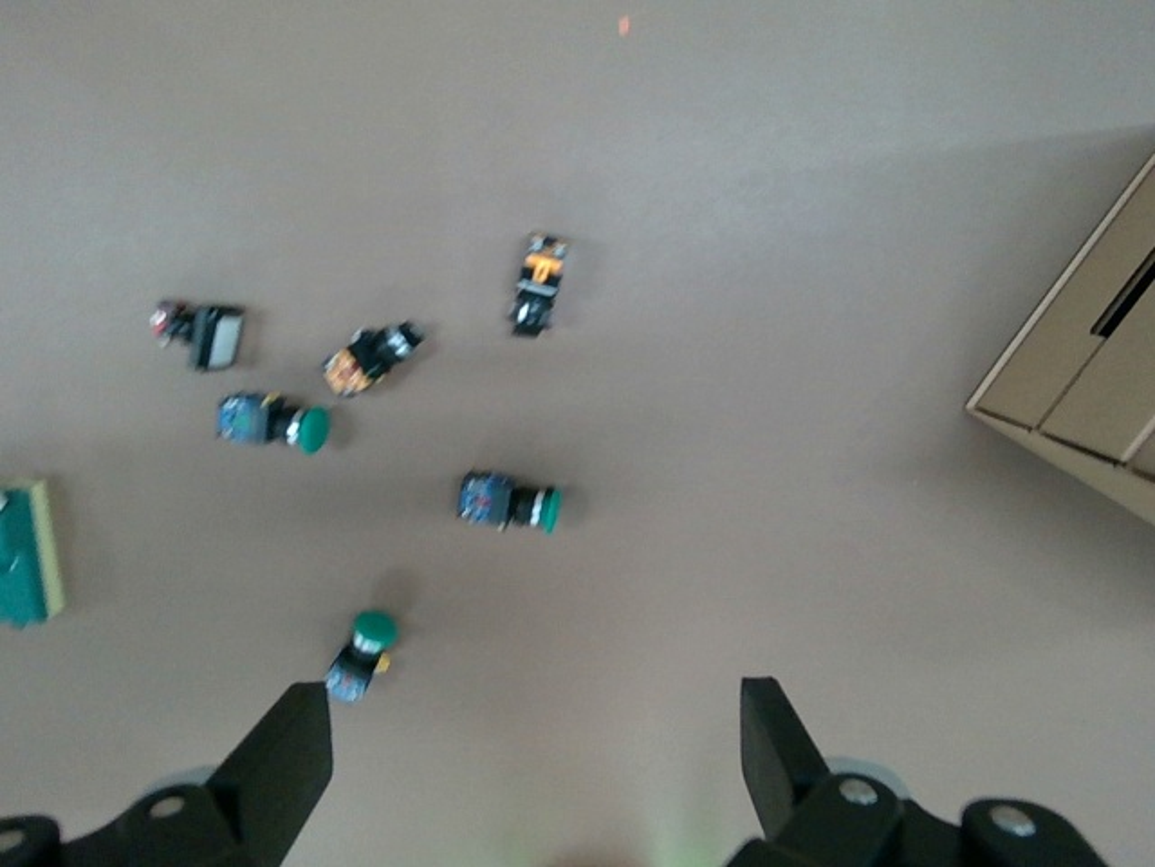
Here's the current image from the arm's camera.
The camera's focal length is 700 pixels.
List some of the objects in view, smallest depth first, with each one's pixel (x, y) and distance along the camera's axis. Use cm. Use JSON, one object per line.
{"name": "beige cabinet", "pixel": [1074, 385], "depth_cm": 44.8}
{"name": "orange and black toy", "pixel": [542, 268], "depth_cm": 50.3}
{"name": "orange and black toy", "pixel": [372, 353], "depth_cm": 53.1}
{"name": "blue and green toy", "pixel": [253, 418], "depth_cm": 54.4}
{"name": "blue and green toy", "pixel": [495, 499], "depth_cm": 55.3}
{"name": "blue and green toy", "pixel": [374, 633], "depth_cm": 58.7}

